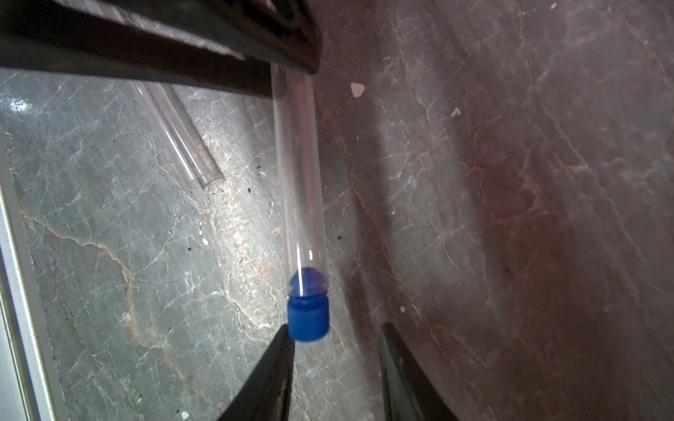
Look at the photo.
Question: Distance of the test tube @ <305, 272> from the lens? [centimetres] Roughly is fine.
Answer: 8 centimetres

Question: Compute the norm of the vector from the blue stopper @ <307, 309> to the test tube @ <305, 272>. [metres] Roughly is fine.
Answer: 0.01 metres

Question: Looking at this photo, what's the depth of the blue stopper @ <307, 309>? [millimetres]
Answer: 81 millimetres

